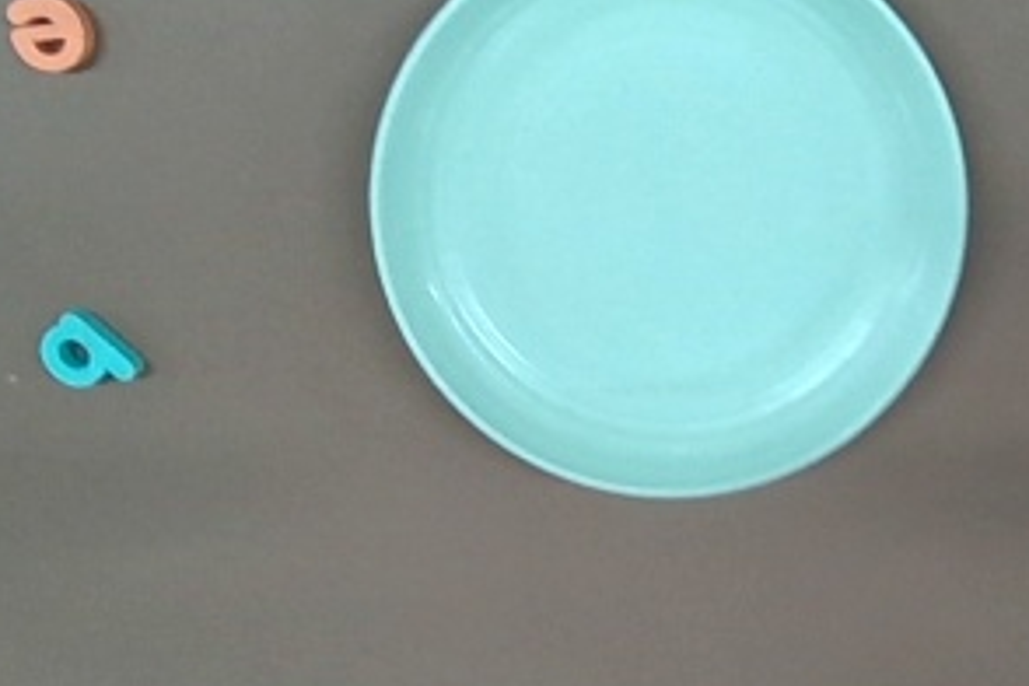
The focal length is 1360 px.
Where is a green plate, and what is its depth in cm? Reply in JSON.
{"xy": [666, 201], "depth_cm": 46.8}
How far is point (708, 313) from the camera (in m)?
0.481
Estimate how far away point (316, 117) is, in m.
0.464
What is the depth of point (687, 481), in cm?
48.5
